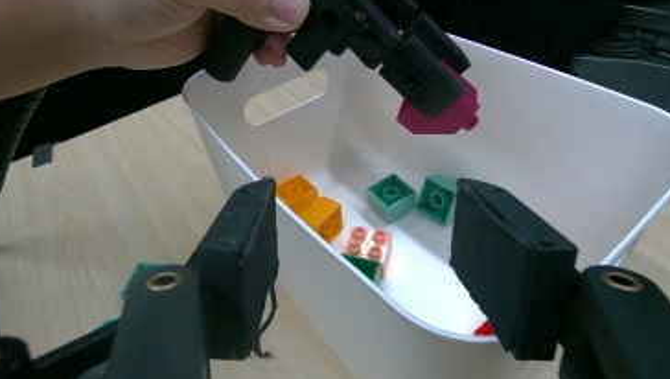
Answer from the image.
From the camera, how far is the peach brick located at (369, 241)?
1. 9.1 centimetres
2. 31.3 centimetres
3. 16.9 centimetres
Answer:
2. 31.3 centimetres
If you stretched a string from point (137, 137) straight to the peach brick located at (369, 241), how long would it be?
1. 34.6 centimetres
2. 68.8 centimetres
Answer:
1. 34.6 centimetres
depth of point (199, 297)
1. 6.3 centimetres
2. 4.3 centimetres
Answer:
1. 6.3 centimetres
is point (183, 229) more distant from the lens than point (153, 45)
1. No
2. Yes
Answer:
2. Yes
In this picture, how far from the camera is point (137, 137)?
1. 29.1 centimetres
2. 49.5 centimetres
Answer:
2. 49.5 centimetres
